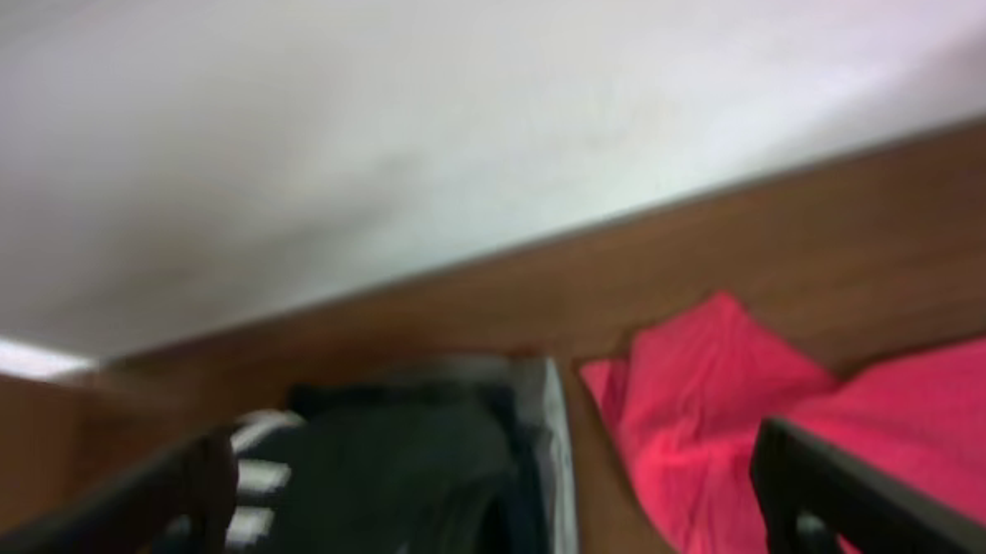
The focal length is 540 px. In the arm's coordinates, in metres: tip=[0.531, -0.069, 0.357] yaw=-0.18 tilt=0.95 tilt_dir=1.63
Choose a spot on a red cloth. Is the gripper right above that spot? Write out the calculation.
Red cloth: pixel (923, 415)
Spot straight below the gripper: (643, 503)
Error right in the image ≈ 0.201 m
Error up in the image ≈ 0.055 m
Image right, in the arm's axes = (cos(yaw), sin(yaw)) = (cos(-0.18), sin(-0.18)) = (0.984, -0.179)
Image up, in the arm's axes = (-sin(yaw), cos(yaw)) = (0.179, 0.984)
Move = error right × image right + error up × image up = 0.201 × (0.984, -0.179) + 0.055 × (0.179, 0.984) = (0.208, 0.018) m
Goal = tip + move = (0.531, -0.069) + (0.208, 0.018) = (0.739, -0.051) m
Distance to move = √(0.208² + 0.018²) = 0.209 m
Lined up (within 0.02 m)? 0.209 ≥ 0.02, so no
